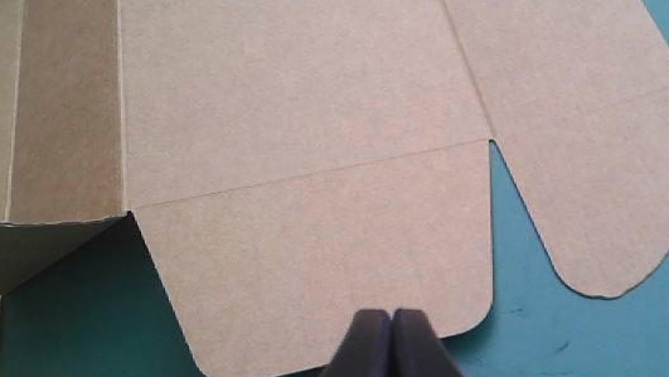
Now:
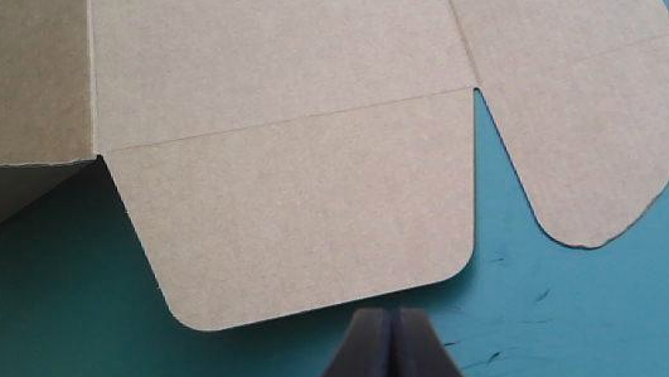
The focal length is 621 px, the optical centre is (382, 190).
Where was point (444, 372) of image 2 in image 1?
on the gripper
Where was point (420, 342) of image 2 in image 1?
on the gripper
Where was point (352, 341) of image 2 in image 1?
on the gripper
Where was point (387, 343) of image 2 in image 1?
on the gripper
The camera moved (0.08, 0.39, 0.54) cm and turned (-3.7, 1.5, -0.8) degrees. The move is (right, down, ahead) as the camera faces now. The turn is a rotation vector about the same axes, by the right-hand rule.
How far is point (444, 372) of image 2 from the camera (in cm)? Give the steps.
Match in image 1: it moves with the camera, so can't triangulate
Estimated depth ~ 9.3 cm
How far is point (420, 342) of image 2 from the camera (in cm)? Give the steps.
Match in image 1: it moves with the camera, so can't triangulate
Estimated depth ~ 10.2 cm
